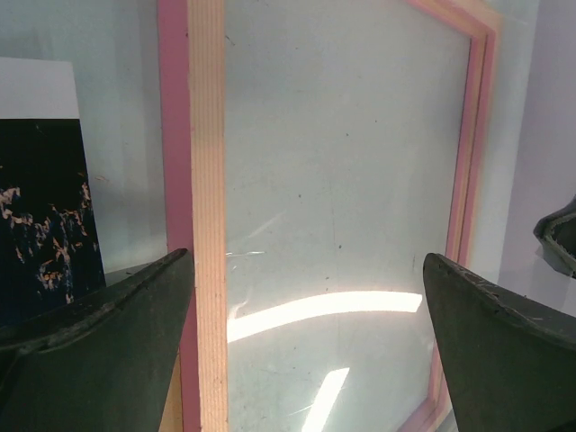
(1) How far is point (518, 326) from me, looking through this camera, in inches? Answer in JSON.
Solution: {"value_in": 3.0}
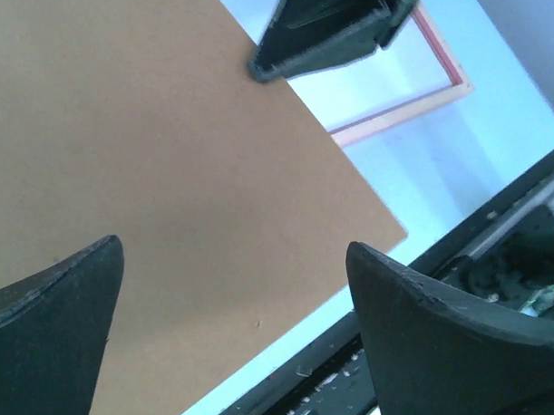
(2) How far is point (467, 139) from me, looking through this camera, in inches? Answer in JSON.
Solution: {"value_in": 20.7}
